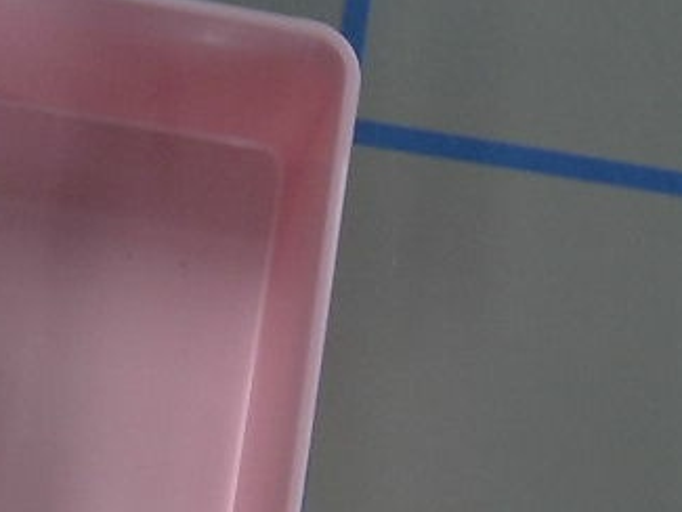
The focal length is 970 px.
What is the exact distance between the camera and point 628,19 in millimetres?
415

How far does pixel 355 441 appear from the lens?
1.214ft

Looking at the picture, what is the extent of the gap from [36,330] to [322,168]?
134 millimetres

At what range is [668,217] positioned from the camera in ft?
1.330

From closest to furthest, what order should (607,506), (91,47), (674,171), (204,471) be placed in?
(91,47) → (204,471) → (607,506) → (674,171)

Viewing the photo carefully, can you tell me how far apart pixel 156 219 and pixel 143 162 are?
22mm

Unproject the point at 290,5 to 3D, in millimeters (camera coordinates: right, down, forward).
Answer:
(-20, -98, 393)

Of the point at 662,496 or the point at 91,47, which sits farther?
the point at 662,496

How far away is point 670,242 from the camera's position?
0.404 meters

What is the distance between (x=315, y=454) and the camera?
366mm

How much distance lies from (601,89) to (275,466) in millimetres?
216

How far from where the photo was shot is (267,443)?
31.5 cm

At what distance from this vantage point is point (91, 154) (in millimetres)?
369

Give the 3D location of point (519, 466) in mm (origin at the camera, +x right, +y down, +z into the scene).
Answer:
(70, 83, 380)

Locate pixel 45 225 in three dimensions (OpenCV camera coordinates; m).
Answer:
(-0.112, -0.012, 0.362)

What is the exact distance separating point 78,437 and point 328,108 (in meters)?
0.155

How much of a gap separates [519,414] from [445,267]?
65 millimetres

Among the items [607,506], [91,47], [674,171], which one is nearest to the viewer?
[91,47]

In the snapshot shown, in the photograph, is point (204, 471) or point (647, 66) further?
point (647, 66)

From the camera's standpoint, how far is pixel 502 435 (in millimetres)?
381

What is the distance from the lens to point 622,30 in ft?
1.358

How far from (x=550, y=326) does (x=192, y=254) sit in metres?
0.144

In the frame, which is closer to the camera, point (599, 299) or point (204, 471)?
point (204, 471)
